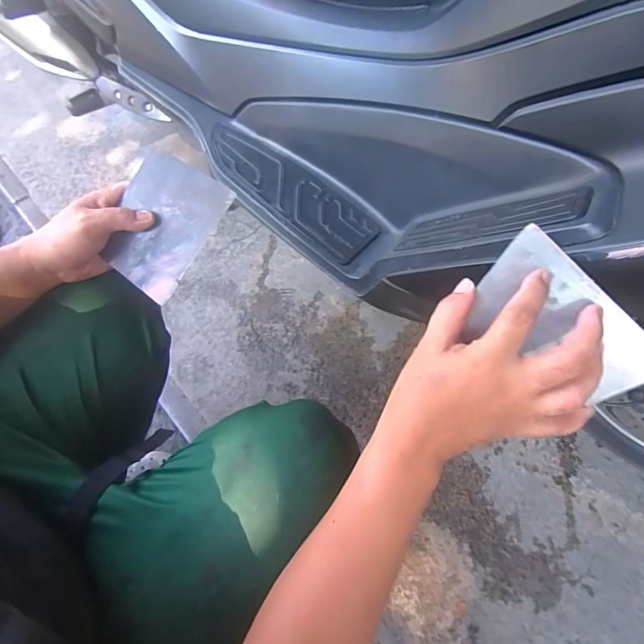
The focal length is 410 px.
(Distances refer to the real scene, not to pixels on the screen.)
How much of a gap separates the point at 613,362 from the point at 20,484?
534mm

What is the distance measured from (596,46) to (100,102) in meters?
1.04

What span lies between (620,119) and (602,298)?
0.14 metres

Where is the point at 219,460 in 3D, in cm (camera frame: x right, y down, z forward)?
(-9.8, 13.4, 40.2)

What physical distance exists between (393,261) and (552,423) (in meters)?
0.27

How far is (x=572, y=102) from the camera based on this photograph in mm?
332

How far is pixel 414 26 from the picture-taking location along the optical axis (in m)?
0.48

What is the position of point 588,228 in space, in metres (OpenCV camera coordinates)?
(0.191, -0.067, 0.288)

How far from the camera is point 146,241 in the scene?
1.451 feet

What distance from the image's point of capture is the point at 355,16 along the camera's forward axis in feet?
1.73

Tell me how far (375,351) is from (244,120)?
1.670 ft

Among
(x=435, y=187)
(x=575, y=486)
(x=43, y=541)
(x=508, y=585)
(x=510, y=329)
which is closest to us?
(x=510, y=329)

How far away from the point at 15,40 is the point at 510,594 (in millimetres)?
1394

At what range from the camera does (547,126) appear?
0.36 metres

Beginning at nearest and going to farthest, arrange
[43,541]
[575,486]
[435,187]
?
[43,541]
[435,187]
[575,486]

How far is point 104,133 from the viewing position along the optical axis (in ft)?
4.28

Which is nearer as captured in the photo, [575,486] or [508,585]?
[508,585]

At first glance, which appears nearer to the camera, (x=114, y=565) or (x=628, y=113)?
(x=628, y=113)

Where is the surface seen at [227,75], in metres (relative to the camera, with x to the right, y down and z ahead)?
(-0.149, -0.392, 0.663)

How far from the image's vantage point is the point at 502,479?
74.1 centimetres

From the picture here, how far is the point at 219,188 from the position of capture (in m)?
0.43

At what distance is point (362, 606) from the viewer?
0.29 metres

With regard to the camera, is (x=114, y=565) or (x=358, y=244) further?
(x=358, y=244)
